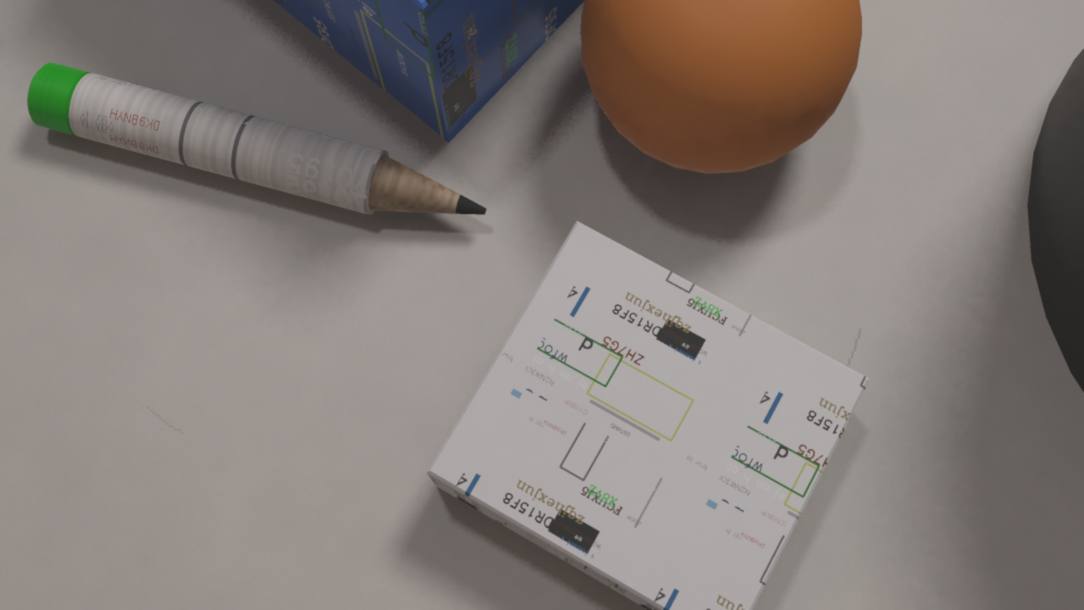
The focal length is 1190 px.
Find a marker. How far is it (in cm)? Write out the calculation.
Pixel: (234, 144)
Edge pixels: (28, 88), (486, 211)
Size in pixels = sqrt((486 - 28)^2 + (211 - 88)^2) = 474 px
Actual size: about 13.4 cm
Distance = focal length * actual size / size in pixels = 1190 * 13.4 / 474 = 33.6 cm
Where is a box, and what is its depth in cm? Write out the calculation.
Pixel: (648, 430)
Edge pixels: (498, 353), (800, 516)
Size in pixels = sqrt((800 - 498)^2 + (516 - 353)^2) = 343 px
Actual size: about 8.5 cm
Distance = focal length * actual size / size in pixels = 1190 * 8.5 / 343 = 29.5 cm
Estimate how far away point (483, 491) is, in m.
0.296
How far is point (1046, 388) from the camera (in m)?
0.333
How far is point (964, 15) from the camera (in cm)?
36.4
